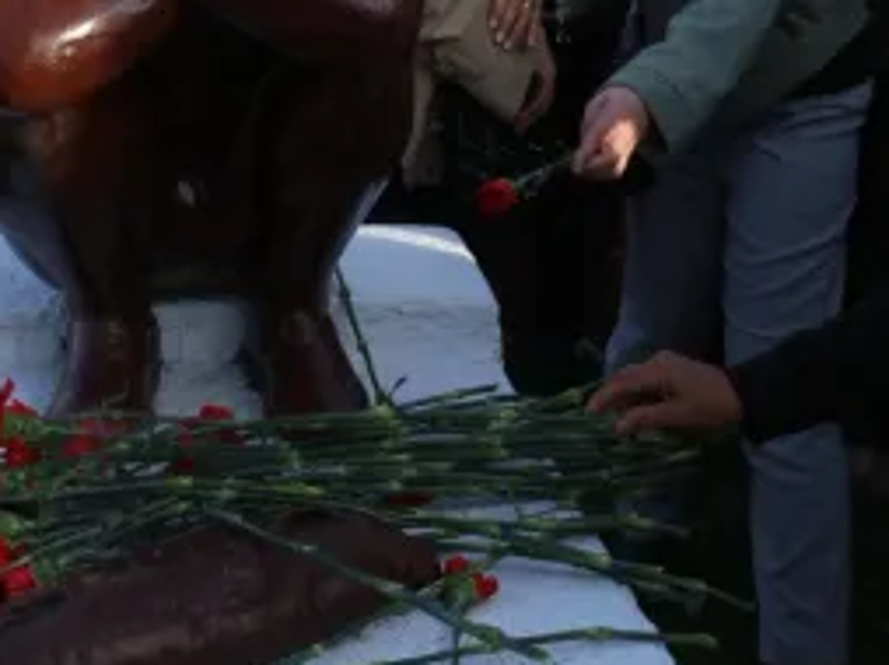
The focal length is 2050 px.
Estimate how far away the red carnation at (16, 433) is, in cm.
214.8
